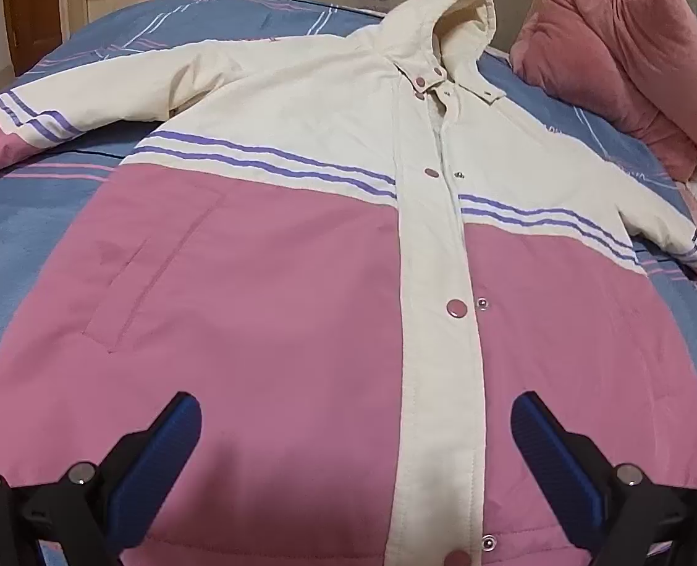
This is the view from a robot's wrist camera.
Of the point at <153, 490> and the large hooded jacket at pixel <291, 277>, which one is farther from the camera?
large hooded jacket at pixel <291, 277>
Let me know the depth of the point at <211, 564>. I need it in cm.
13.0
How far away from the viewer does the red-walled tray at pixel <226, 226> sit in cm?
No red-walled tray visible.
